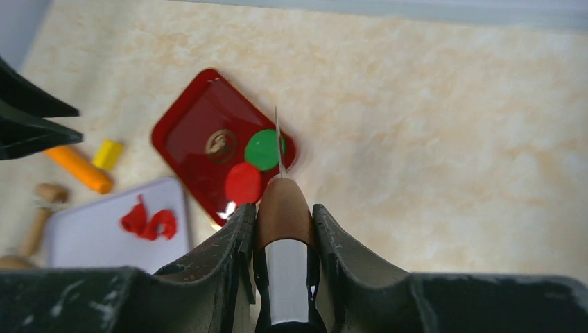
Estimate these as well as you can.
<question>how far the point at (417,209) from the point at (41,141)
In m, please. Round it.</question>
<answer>They're about 0.47 meters apart.</answer>
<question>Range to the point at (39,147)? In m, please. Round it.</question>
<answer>Looks like 0.37 meters.</answer>
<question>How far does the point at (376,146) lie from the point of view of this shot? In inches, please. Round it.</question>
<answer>Roughly 16 inches from the viewpoint.</answer>
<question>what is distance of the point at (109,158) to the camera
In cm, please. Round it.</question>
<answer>Somewhere near 53 centimeters.</answer>
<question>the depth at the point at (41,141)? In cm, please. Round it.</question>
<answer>36 centimeters.</answer>
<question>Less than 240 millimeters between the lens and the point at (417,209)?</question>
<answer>No</answer>
